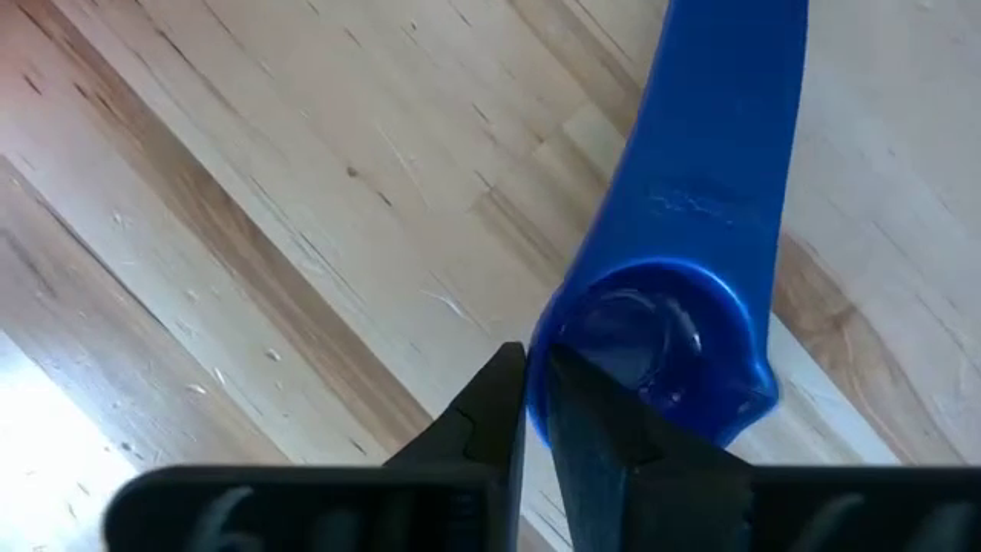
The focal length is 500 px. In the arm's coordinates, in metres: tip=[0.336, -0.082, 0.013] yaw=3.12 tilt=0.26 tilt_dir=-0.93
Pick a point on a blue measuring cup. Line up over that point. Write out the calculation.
Blue measuring cup: pixel (659, 331)
Spot straight below the gripper: (546, 338)
Offset right in the image ≈ 0.026 m
Offset up in the image ≈ 0.008 m
Image right, in the arm's axes = (cos(yaw), sin(yaw)) = (cos(3.12), sin(3.12)) = (-1.000, 0.022)
Image up, in the arm's axes = (-sin(yaw), cos(yaw)) = (-0.022, -1.000)
Move = offset right × image right + offset up × image up = 0.026 × (-1.000, 0.022) + 0.008 × (-0.022, -1.000) = (-0.026, -0.007) m
Goal = tip + move = (0.336, -0.082) + (-0.026, -0.007) = (0.310, -0.089) m
Distance to move = √((-0.026)² + (-0.007)²) = 0.027 m
Lined up already (within 0.02 m)? 0.027 ≥ 0.02, so no
